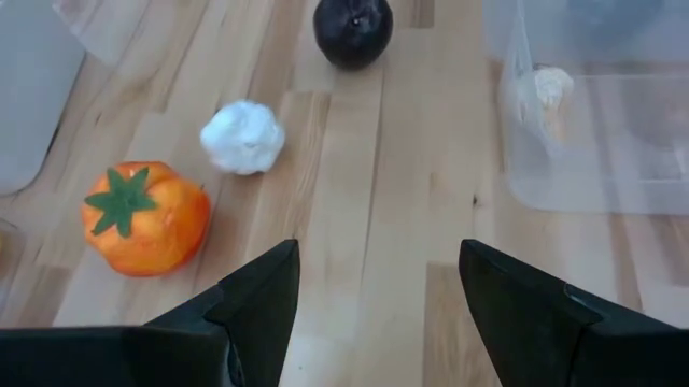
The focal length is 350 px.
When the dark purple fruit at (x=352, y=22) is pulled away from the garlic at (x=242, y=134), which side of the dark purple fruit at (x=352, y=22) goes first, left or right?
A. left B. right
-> B. right
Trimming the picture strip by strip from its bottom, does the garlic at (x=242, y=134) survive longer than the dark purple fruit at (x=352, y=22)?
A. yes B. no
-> B. no
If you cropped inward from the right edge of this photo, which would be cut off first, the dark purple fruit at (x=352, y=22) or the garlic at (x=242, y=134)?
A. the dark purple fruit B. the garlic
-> A. the dark purple fruit
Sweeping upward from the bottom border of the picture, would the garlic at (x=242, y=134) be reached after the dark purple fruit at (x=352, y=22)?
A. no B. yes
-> A. no
